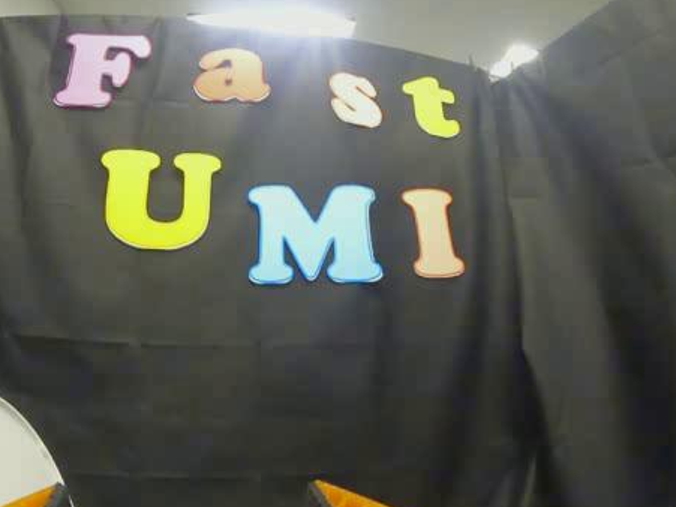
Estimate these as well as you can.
Input: does the spot at pixel (565, 143) sit closer to the lens than the spot at pixel (273, 437) does
(Y/N)
Output: N
Input: Range to the spot at pixel (379, 425) in feet?
Output: 4.0
Input: How far away from the viewer does the spot at pixel (188, 143) sit in feet?
Output: 4.2
Input: Report the depth value at the spot at pixel (414, 441). In feet, please.
Output: 4.1
Input: What is the true 3D distance from the spot at pixel (188, 143) to the spot at pixel (138, 99) in feet?
Output: 0.7
Input: distance from camera to the spot at pixel (489, 462) in feet?
Output: 4.2
Input: How far do you reckon the spot at pixel (489, 462) is from the spot at pixel (273, 437) in feet?
Output: 2.2
Input: Is the spot at pixel (138, 99) less than 1.7 feet from the camera? (Y/N)
Output: N
